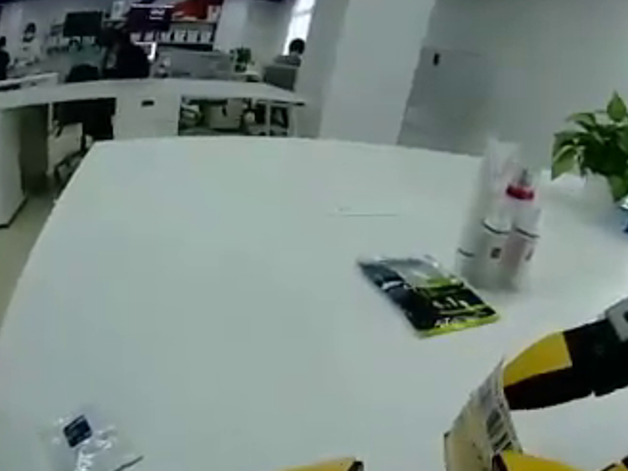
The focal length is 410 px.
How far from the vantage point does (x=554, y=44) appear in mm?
2305

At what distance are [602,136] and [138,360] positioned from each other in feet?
3.82

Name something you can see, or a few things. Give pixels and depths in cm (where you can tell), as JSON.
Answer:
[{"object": "small clear packet", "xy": [92, 447]}, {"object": "green-black packet", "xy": [427, 295], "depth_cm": 43.4}, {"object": "white table", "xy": [213, 270], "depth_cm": 43.6}]

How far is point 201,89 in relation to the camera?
8.291 feet

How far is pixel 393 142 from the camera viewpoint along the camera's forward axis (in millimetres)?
2963

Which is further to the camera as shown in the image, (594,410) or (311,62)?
(311,62)

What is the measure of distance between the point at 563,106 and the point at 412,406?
276.6 cm

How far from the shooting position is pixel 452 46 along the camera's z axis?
10.483 feet

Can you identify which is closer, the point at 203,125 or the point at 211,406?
the point at 211,406

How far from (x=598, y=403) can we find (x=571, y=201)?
956mm

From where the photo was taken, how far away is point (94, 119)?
109.47 inches

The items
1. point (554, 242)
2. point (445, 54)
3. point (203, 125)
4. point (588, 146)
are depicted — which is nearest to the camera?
point (554, 242)

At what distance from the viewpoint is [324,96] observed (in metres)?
2.67

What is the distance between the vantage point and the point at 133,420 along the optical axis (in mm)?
240

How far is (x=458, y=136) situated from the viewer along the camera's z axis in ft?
10.43

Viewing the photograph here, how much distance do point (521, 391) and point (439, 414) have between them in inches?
6.30

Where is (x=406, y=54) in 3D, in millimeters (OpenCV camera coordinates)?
(602, -1331, 2690)

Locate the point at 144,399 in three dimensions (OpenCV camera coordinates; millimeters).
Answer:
(-130, 111, 259)
